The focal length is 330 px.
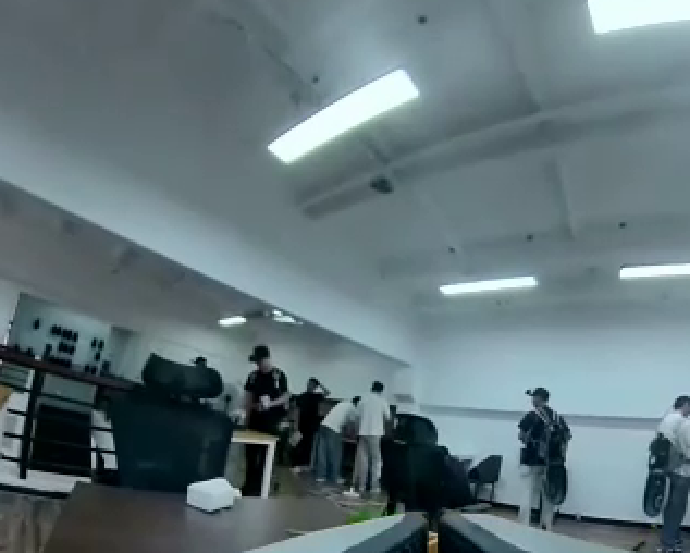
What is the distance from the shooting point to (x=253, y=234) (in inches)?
146.26

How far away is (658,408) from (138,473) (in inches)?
196.38

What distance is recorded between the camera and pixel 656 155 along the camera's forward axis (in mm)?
2077

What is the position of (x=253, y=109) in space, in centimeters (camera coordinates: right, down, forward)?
(-92.8, -164.2, 326.9)

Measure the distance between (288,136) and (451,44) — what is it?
1.37 metres

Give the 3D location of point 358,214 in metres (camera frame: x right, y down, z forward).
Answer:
(0.151, -0.778, 4.221)

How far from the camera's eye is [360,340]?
458.9cm

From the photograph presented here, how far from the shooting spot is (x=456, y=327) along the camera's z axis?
16.984 ft

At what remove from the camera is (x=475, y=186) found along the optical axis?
10.669 ft

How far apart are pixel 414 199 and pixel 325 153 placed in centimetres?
107.4

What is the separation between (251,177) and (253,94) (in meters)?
0.92

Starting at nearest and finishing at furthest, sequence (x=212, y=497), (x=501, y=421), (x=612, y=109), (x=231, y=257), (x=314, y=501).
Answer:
(x=212, y=497), (x=314, y=501), (x=612, y=109), (x=231, y=257), (x=501, y=421)

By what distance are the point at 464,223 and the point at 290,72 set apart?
8.298 ft

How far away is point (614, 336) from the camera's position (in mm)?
3417

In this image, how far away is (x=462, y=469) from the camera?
336.6 cm

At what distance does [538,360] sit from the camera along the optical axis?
13.252 feet

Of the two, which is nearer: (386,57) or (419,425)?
(419,425)

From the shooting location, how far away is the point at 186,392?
52.69 inches

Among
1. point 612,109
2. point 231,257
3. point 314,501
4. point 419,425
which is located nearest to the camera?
point 314,501

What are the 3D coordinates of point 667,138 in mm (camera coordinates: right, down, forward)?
(2512, -1333, 1911)

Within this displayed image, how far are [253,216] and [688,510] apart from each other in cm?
616.2

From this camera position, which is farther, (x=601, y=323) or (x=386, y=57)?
(x=601, y=323)

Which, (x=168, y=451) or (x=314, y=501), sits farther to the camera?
(x=168, y=451)
